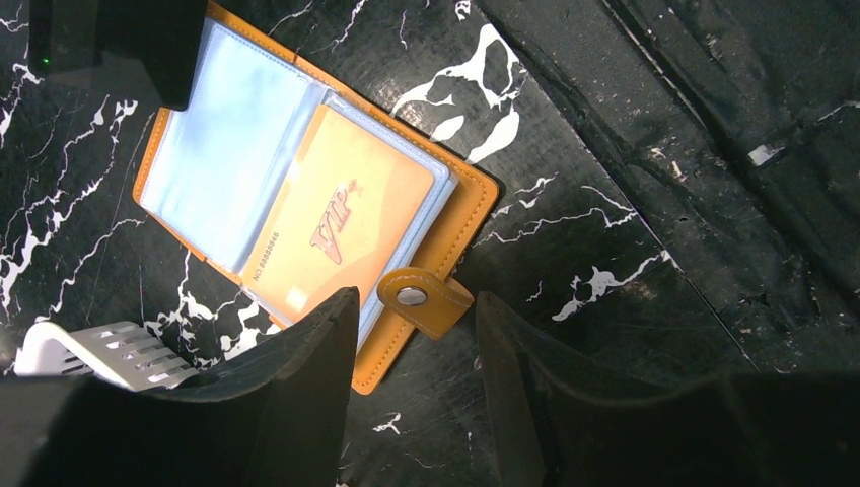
Query: Is the gripper currently to the right of the card holder at [225, 171], so that it must move left?
[A] Yes
[B] No
Result: A
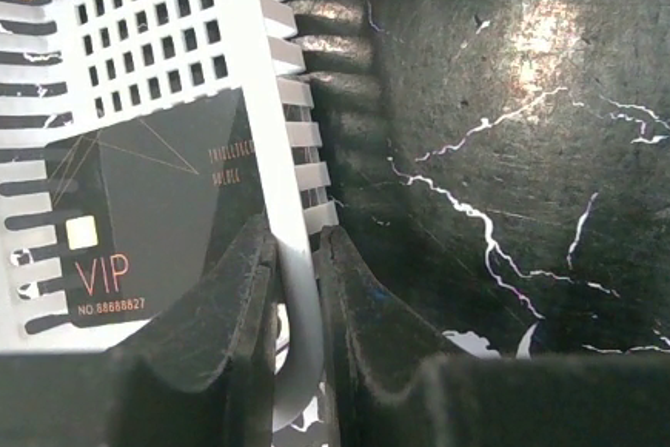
Query: Is the gripper currently to the right of the basket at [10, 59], so that it must move left?
[A] Yes
[B] No
Result: A
